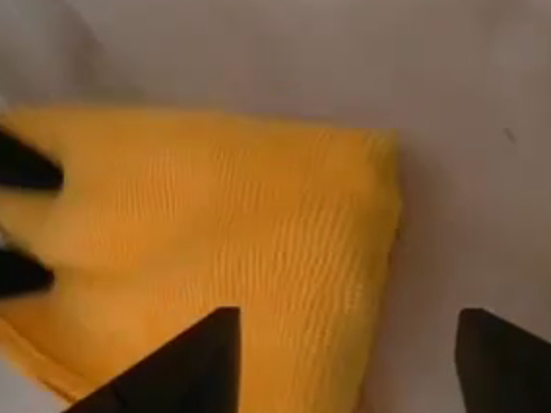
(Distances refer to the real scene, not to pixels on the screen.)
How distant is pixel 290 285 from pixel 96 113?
0.299ft

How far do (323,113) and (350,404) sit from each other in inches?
3.12

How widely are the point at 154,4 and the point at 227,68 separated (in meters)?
0.037

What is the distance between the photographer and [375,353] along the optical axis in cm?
16.9

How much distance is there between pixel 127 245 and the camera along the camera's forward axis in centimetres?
20.2

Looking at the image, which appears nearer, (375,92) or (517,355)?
(517,355)

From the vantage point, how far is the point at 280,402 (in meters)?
0.164

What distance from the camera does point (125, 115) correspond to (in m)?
0.199

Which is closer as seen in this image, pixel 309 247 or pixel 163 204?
pixel 309 247

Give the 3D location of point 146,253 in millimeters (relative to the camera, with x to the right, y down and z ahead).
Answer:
(-40, 15, 198)

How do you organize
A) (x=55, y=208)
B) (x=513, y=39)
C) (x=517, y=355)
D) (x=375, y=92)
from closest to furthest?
1. (x=517, y=355)
2. (x=513, y=39)
3. (x=375, y=92)
4. (x=55, y=208)

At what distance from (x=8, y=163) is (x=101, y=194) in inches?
1.23

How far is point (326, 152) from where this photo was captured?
160 mm

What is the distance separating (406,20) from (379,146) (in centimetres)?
3.3

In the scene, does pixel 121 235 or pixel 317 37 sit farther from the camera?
pixel 121 235

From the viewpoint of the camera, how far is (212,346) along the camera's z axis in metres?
0.087

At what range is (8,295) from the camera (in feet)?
0.757

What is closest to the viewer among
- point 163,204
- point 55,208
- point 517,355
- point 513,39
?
point 517,355

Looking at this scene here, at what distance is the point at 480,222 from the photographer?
151 mm

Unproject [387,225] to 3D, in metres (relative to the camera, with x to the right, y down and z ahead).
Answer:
(0.028, 0.005, 0.157)

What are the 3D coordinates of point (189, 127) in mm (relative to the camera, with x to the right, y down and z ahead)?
(-25, -23, 184)

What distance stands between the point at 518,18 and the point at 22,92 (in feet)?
0.603

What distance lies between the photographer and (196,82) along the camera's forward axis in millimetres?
198
